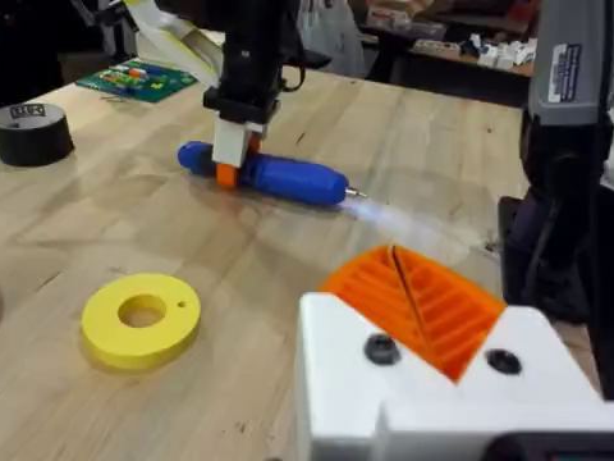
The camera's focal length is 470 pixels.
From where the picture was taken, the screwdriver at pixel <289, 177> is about 52 centimeters away.
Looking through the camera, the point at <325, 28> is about 149 centimeters away.
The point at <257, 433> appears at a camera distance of 30 centimeters.
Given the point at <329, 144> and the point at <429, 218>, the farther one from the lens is the point at <329, 144>.
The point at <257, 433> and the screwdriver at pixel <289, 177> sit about 29 centimeters from each other.
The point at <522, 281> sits 44 centimeters from the camera.
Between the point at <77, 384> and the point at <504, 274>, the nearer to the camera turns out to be the point at <77, 384>.
